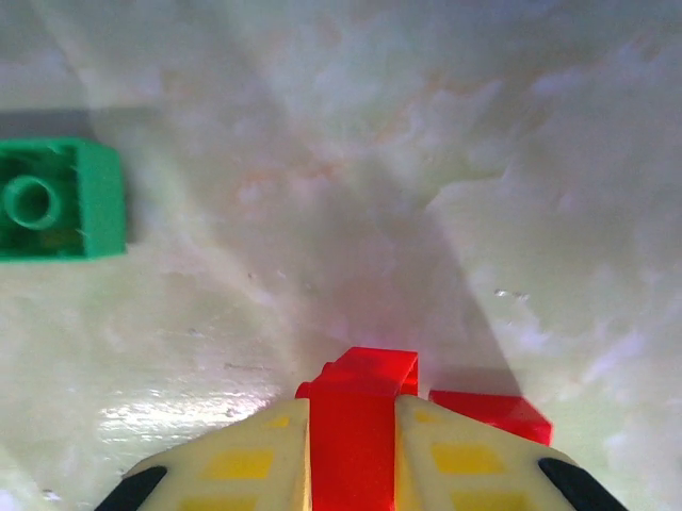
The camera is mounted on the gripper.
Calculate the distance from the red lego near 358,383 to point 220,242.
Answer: About 68 mm apart.
